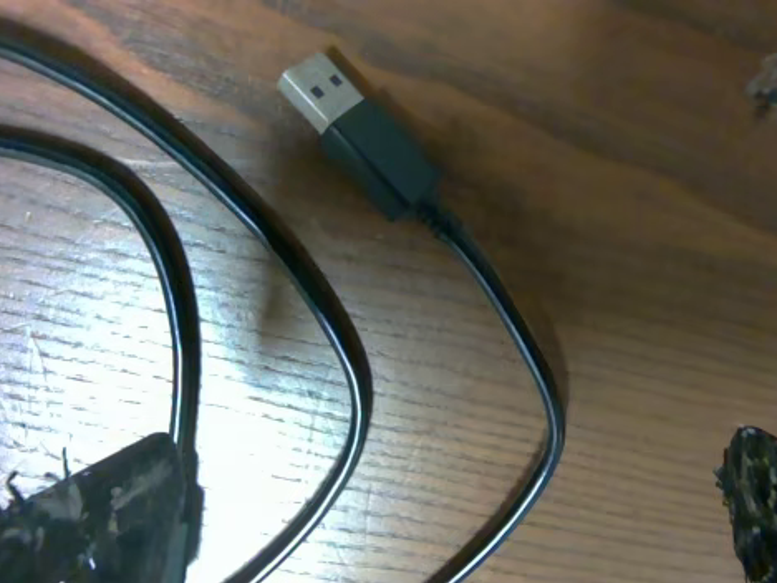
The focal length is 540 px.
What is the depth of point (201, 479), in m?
0.127
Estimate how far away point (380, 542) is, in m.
0.137
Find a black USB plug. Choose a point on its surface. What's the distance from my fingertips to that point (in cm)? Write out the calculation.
Where the fingertips would meet: pixel (441, 493), depth ≈ 9.5 cm
Black USB plug: pixel (368, 143), depth ≈ 10.6 cm
Ahead = object depth − fingertip depth = 10.6 − 9.5 = 1.1 cm
Right of the fingertips ≈ -1.4 cm
Down from the fingertips ≈ -6.5 cm
Total distance = √(ahead² + right² + down²) = √(1.1² + (-1.4)² + (-6.5)²) = 6.7 cm
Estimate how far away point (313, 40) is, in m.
0.106
